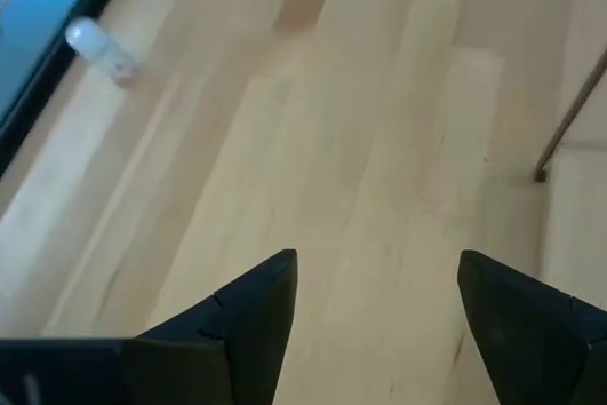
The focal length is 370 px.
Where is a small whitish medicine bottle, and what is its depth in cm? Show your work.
Position in the image: (90, 40)
Opposite edges: (91, 63), (113, 40)
Apparent size = sqrt((113 - 91)^2 + (63 - 40)^2) = 32 px
True size: about 3.3 cm
Distance = focal length * true size / apparent size = 370 * 3.3 / 32 = 38.2 cm
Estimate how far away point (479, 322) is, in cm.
9.4
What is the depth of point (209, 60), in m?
0.395
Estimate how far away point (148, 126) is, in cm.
37.9
